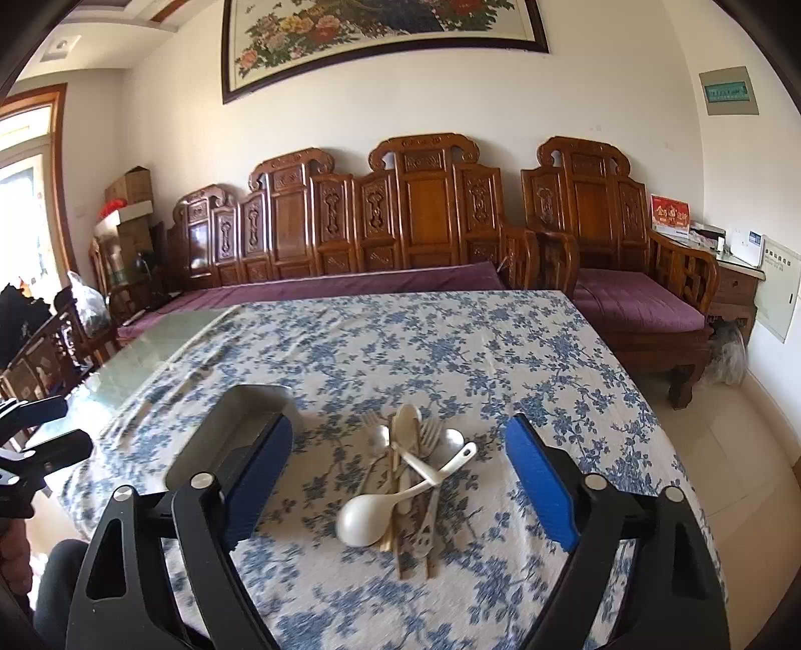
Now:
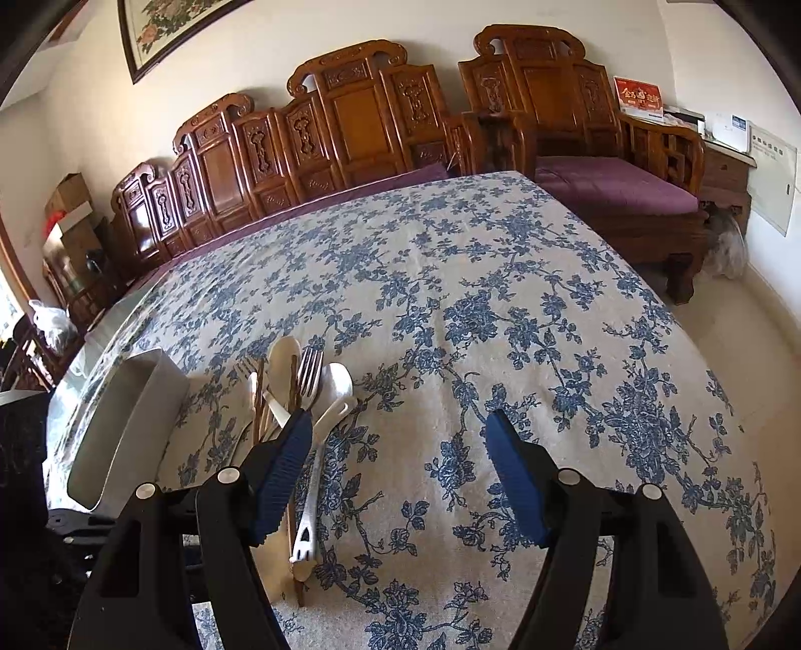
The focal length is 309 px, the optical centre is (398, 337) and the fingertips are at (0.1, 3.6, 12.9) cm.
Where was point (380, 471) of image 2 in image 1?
[480, 495]
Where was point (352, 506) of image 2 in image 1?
[463, 515]
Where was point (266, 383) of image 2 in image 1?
[393, 435]
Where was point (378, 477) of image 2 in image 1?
[479, 499]
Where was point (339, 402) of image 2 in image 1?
[454, 453]
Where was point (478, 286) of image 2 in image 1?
[535, 390]
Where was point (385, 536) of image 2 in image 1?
[485, 531]
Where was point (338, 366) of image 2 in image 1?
[454, 431]
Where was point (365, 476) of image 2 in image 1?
[471, 498]
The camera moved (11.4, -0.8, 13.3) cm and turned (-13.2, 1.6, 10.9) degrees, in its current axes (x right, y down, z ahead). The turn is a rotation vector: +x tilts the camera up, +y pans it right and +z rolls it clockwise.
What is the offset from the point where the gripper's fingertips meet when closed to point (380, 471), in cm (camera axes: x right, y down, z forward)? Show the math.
Match in image 1: (480, 495)
Lens distortion: too large to triangulate
Depth ≈ 18.7 cm
Right of the camera ≈ -1.2 cm
Down from the camera ≈ 8.7 cm
Offset = (right, down, depth) - fingertips = (-1.2, 8.7, 18.7) - (0.1, 3.6, 12.9) = (-1.3, 5.1, 5.8) cm
Between the fingers? no
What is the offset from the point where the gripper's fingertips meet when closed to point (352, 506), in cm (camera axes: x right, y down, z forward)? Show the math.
Match in image 1: (463, 515)
Lens distortion: too large to triangulate
Depth ≈ 17.2 cm
Right of the camera ≈ -2.9 cm
Down from the camera ≈ 10.7 cm
Offset = (right, down, depth) - fingertips = (-2.9, 10.7, 17.2) - (0.1, 3.6, 12.9) = (-3.0, 7.1, 4.3) cm
Between the fingers? no
